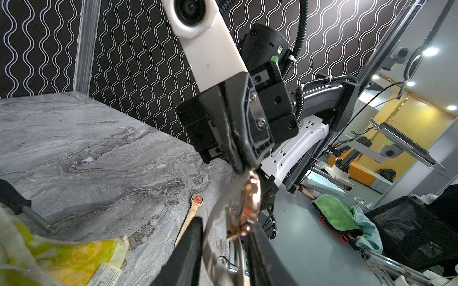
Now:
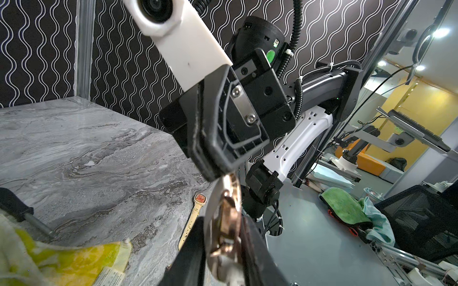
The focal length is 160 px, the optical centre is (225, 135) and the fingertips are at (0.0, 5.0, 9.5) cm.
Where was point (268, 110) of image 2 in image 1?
[276, 117]
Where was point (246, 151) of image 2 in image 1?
[260, 152]
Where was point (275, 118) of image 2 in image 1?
[281, 125]
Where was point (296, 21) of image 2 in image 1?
[300, 32]
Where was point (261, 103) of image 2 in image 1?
[270, 109]
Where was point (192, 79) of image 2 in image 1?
[211, 81]
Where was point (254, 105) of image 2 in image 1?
[265, 111]
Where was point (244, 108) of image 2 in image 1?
[256, 112]
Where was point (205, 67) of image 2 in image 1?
[224, 71]
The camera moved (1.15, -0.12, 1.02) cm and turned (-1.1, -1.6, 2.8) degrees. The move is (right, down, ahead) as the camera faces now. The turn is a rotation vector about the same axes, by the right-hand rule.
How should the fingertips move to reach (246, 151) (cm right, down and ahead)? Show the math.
Same point in image 1: (260, 152)
Lens distortion: small
Without the rotation = (260, 152) rotated by (1.1, 1.6, -2.8) degrees = (265, 147)
Disparity in x = 265 - 246 = 19 px
Pixels from centre = 265 - 225 = 40 px
Depth = (focal length * move right - pixels from centre * move ahead) / disparity = (160 * 1.15 - 40 * 1.02) / 19 = (184 - 40.8) / 19 = 143.2 / 19 = 7.5 cm
Right of the camera = (x - centre x) * depth / focal length = (246 - 225) * 7.5 / 160 = 1.0 cm
Down from the camera = (y - centre y) * depth / focal length = (151 - 135) * 7.5 / 160 = 0.8 cm
From the fingertips = (right, down, depth) - fingertips = (1.0, 0.8, 7.5) - (0.0, 5.0, 9.5) = (1.0, -4.2, -2.0) cm
Between the fingers? no
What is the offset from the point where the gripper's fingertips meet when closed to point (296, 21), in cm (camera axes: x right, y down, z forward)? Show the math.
Same point in image 1: (300, 32)
Lens distortion: small
Without the rotation = (300, 32) rotated by (1.1, 1.6, -2.8) degrees = (301, 22)
Disparity in x = 301 - 296 = 5 px, too small to triangulate
Depth ≈ 18.9 cm
Right of the camera ≈ 8.4 cm
Down from the camera ≈ -12.6 cm
From the fingertips = (right, down, depth) - fingertips = (8.4, -12.6, 18.9) - (0.0, 5.0, 9.5) = (8.4, -17.6, 9.4) cm
Between the fingers? no
